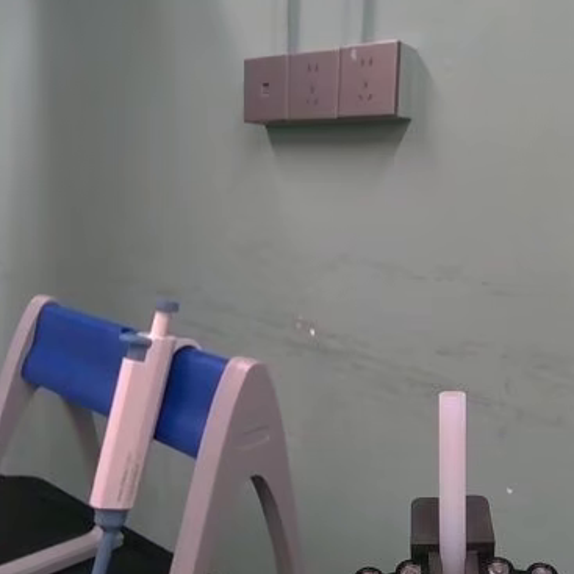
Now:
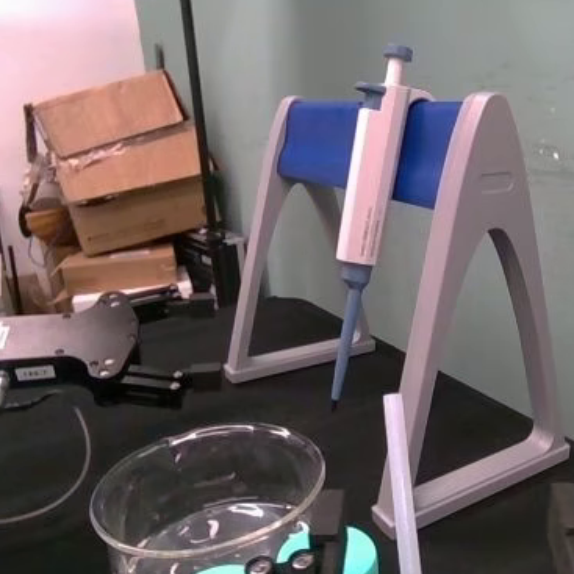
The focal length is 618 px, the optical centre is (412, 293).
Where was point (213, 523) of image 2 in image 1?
out of view
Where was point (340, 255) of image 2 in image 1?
[95, 500]
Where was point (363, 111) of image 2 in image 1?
[127, 362]
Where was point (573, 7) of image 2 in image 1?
[328, 207]
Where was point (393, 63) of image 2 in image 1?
[160, 315]
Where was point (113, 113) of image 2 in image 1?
out of view
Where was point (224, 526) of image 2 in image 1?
out of view
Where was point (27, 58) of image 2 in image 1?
out of view
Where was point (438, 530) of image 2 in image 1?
out of view
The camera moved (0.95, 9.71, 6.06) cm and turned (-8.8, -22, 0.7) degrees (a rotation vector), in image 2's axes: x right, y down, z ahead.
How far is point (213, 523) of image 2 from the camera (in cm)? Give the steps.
In image 1: out of view, so can't triangulate
Depth ≈ 29.3 cm
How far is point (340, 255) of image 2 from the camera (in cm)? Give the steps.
In image 1: (95, 500)
Lens distortion: small
Without the rotation = (95, 500) rotated by (8.8, 22, -0.7) degrees = (364, 384)
Parallax in y = 384 - 255 = 129 px
Pixels from centre = 384 - 293 = 91 px
Depth = (focal length * move down - pixels from centre * move ahead) / parallax = (618 * 9.71 - 91 * 6.06) / 129 = (6000.78 - 551.46) / 129 = 5449.32 / 129 = 42.2 cm
